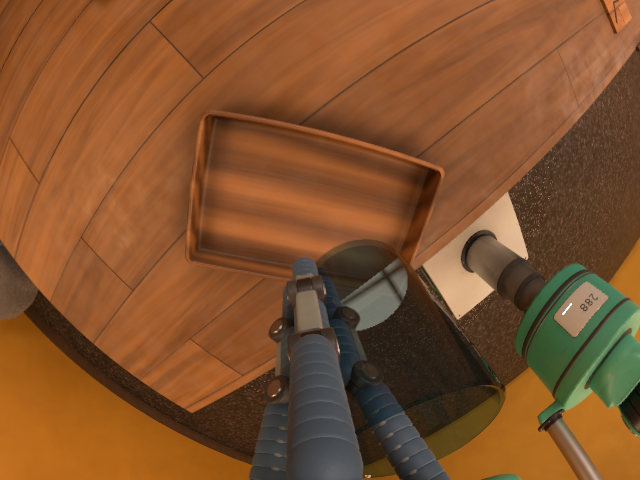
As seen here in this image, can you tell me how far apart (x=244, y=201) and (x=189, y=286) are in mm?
154

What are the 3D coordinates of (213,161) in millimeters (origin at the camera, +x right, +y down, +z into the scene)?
(-124, -91, 298)

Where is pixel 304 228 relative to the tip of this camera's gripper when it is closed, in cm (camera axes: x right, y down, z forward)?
(-1.2, -4.6, 17.0)

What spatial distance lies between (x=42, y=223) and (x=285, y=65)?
17.67 inches

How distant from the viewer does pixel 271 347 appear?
0.422m

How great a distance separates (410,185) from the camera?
1.104 feet

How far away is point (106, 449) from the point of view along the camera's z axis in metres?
1.103

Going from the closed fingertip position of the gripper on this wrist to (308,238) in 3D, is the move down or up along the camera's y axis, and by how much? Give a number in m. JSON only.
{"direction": "up", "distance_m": 0.034}

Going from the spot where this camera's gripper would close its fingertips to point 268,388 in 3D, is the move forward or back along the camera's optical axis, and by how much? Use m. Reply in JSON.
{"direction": "back", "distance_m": 0.063}

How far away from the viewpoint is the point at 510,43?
0.884 feet

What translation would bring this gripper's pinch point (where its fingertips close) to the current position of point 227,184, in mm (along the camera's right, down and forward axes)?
(-102, -97, 138)

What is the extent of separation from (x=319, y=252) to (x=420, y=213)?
139 mm

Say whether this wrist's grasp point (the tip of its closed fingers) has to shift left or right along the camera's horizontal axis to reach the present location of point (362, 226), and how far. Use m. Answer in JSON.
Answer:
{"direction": "right", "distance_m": 0.061}

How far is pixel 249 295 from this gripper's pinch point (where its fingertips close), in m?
0.231

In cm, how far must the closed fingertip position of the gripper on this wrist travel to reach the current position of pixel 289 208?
17.5

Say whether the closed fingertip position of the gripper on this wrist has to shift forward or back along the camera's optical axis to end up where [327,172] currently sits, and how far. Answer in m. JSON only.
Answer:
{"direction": "forward", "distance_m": 0.146}

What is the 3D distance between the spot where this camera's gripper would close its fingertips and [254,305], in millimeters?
239

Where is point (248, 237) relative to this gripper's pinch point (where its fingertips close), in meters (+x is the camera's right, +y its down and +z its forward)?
(-0.082, -0.035, 0.167)

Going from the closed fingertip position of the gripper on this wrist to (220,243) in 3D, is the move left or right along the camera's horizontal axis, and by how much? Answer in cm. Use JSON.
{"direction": "left", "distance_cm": 11.9}

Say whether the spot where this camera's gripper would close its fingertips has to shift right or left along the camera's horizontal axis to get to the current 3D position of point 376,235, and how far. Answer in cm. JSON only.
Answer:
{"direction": "right", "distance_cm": 8.1}
